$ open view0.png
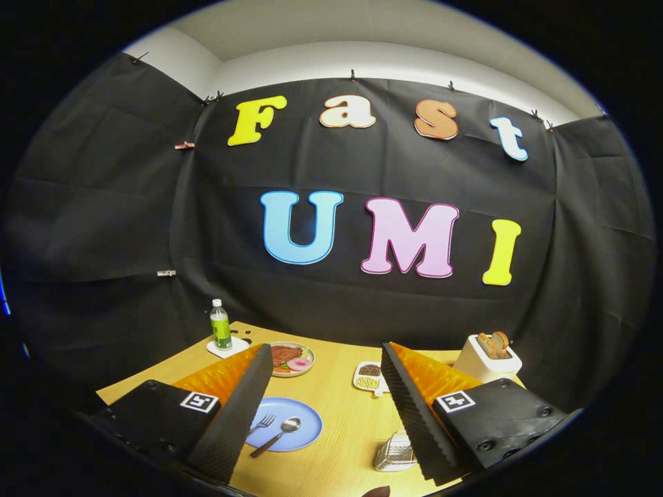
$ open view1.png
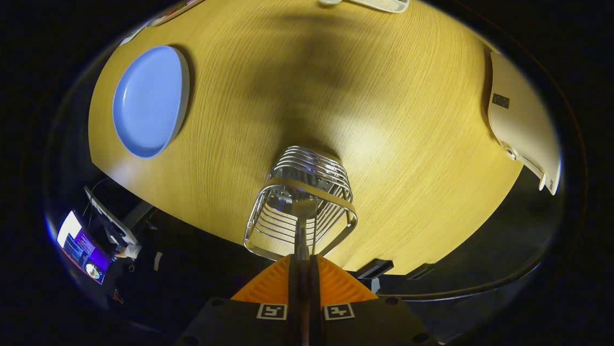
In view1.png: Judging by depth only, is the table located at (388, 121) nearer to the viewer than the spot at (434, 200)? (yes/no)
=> yes
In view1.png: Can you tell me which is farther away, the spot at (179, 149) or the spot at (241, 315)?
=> the spot at (179, 149)
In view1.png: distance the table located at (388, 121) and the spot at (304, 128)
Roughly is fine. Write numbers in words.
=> nine centimetres
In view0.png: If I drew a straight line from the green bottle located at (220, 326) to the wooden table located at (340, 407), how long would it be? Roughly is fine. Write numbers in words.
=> forty-seven centimetres
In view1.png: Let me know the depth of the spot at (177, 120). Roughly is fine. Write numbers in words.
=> sixteen centimetres
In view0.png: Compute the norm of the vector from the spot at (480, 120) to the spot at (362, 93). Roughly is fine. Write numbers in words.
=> fifty-seven centimetres
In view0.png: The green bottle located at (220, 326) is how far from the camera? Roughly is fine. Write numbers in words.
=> sixty-four centimetres
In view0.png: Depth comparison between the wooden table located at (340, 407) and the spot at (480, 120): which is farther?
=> the spot at (480, 120)
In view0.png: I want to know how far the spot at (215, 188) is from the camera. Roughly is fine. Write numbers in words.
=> ninety-two centimetres
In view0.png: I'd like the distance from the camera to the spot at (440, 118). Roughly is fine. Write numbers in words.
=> seventy-seven centimetres
